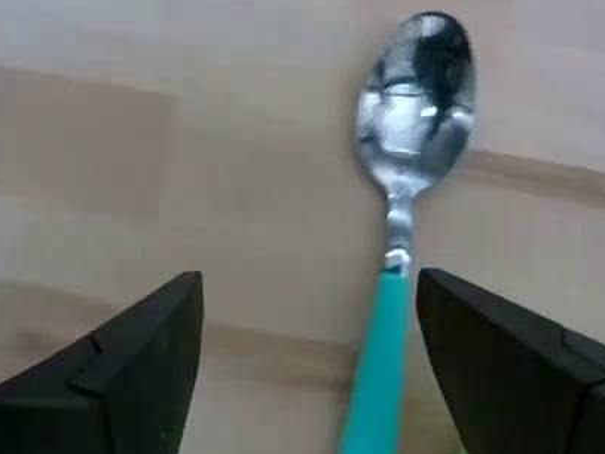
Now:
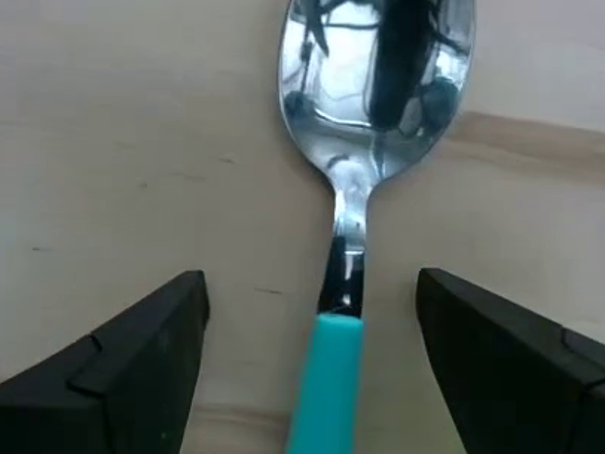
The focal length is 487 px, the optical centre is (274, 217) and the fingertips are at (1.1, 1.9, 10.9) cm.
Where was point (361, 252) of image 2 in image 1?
[406, 240]
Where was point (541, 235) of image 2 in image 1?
[525, 233]
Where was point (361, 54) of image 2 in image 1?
[408, 109]
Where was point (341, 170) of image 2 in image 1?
[392, 182]
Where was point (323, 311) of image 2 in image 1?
[383, 272]
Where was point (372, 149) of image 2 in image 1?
[414, 168]
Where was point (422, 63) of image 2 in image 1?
[446, 116]
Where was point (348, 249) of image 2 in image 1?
[396, 238]
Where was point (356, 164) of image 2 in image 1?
[403, 178]
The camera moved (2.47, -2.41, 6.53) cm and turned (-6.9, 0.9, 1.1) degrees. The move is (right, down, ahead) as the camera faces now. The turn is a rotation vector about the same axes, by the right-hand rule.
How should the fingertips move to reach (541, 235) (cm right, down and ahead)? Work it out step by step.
Match in image 1: (525, 233)
Lens distortion: small
With the camera's turn undone = (525, 233) rotated by (6.9, -0.9, -1.1) degrees = (516, 170)
Shift in y = 170 - 235 = -65 px
Pixels from centre = 170 - 217 = -47 px
Depth = (focal length * move down - pixels from centre * move ahead) / shift = (487 * (-2.41) - (-47) * 6.53) / (-65) = (-1173.67 - (-306.91)) / (-65) = -866.76 / (-65) = 13.3 cm
Right of the camera = (x - centre x) * depth / focal length = (541 - 274) * 13.3 / 487 = 7.3 cm
Down from the camera = (y - centre y) * depth / focal length = (235 - 217) * 13.3 / 487 = 0.5 cm
From the fingertips = (right, down, depth) - fingertips = (7.3, 0.5, 13.3) - (1.1, 1.9, 10.9) = (6.2, -1.4, 2.4) cm
Between the fingers? no
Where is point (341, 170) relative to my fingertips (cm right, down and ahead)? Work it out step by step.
Match in image 1: (392, 182)
Lens distortion: small
With the camera's turn undone = (392, 182) rotated by (6.9, -0.9, -1.1) degrees = (385, 120)
Shift in y = 120 - 170 = -50 px
Pixels from centre = 120 - 217 = -97 px
Depth = (focal length * move down - pixels from centre * move ahead) / shift = (487 * (-2.41) - (-97) * 6.53) / (-50) = (-1173.67 - (-633.41)) / (-50) = -540.26 / (-50) = 10.8 cm
Right of the camera = (x - centre x) * depth / focal length = (341 - 274) * 10.8 / 487 = 1.5 cm
Down from the camera = (y - centre y) * depth / focal length = (170 - 217) * 10.8 / 487 = -1.0 cm
From the fingertips = (right, down, depth) - fingertips = (1.5, -1.0, 10.8) - (1.1, 1.9, 10.9) = (0.4, -2.9, -0.1) cm
Between the fingers? no
